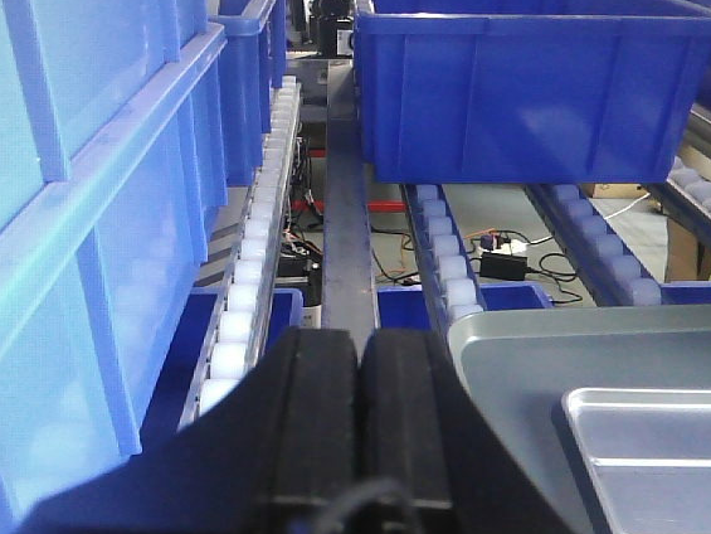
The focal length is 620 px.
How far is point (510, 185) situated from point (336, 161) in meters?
0.188

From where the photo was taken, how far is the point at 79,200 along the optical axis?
9.35 inches

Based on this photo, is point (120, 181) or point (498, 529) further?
point (120, 181)

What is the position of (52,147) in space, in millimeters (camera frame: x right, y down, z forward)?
(-114, -45, 233)

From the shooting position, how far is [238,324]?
1.463ft

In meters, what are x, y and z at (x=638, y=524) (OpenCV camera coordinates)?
(0.132, 0.119, 0.300)

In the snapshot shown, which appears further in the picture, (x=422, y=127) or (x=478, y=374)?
(x=422, y=127)

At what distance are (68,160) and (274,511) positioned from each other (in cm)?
20.9

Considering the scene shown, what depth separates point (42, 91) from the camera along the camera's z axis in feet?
0.744

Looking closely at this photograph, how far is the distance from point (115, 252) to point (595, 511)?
259mm

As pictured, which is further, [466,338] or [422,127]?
[422,127]

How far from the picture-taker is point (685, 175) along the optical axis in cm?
68.9

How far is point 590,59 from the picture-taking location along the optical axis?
0.563m

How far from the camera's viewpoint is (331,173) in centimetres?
65.4

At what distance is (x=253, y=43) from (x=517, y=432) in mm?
435

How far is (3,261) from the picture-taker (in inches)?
7.73

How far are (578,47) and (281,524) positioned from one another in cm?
57.2

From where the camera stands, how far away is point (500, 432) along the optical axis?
0.346 meters

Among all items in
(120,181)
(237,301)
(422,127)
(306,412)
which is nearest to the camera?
(306,412)

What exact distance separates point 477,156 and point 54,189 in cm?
46.2

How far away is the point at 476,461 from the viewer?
0.264 feet

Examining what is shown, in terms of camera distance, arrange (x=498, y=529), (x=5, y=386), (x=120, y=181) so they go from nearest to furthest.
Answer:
1. (x=498, y=529)
2. (x=5, y=386)
3. (x=120, y=181)

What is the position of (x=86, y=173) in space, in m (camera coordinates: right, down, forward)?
(-0.109, -0.038, 0.251)
